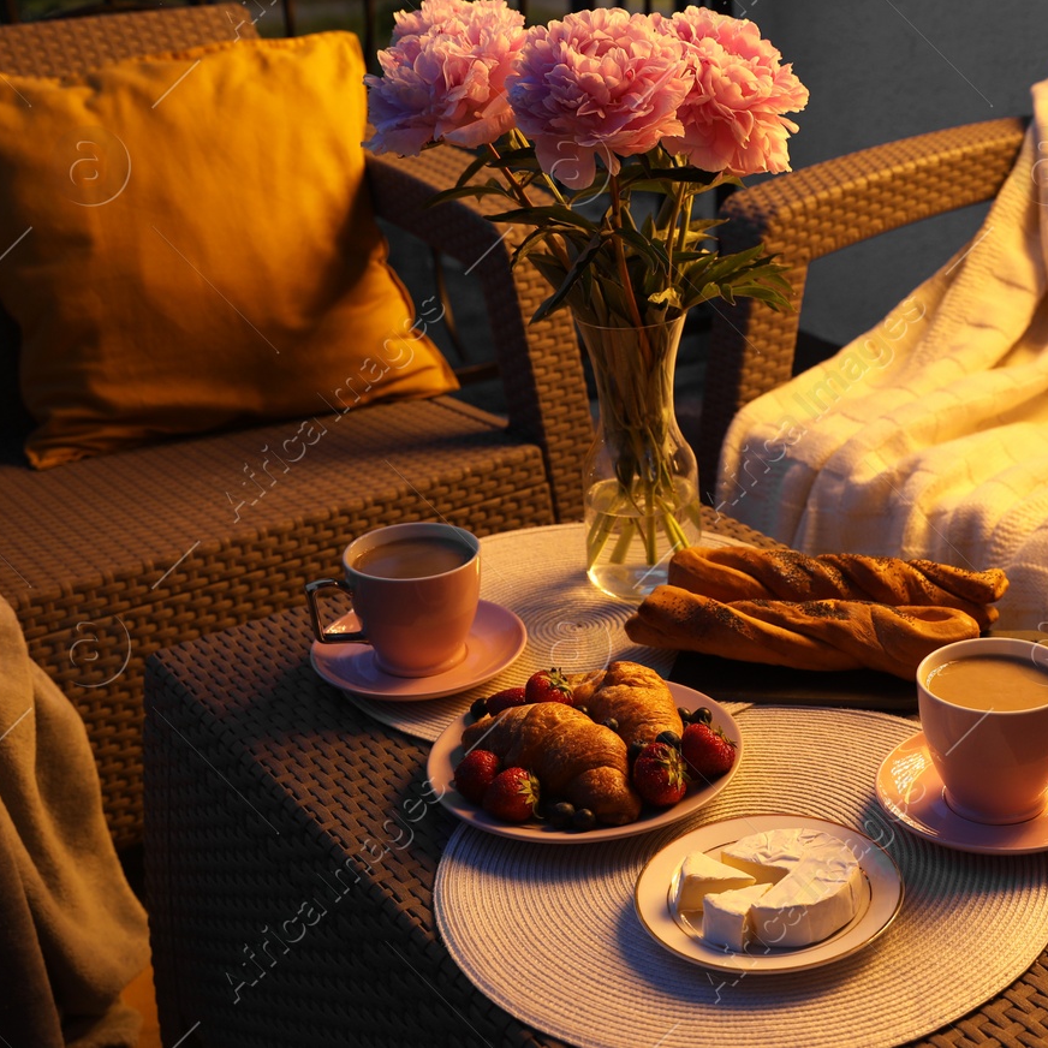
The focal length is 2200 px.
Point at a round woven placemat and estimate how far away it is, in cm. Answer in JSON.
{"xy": [545, 615], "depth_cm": 160.7}
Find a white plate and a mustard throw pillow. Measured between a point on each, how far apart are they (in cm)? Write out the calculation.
White plate: pixel (541, 832), depth ≈ 133.0 cm
Mustard throw pillow: pixel (183, 240), depth ≈ 211.3 cm
Gap across the image ≈ 60.4 cm
Depth gap = 211.3 − 133.0 = 78.3 cm
Straight-line distance = √(gap across the image² + depth gap²) = √(60.4² + 78.3²) = 98.9 cm
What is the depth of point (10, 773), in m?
1.671
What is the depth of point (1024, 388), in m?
2.132
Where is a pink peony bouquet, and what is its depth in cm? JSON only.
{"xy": [599, 140], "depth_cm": 139.1}
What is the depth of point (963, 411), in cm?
208.6
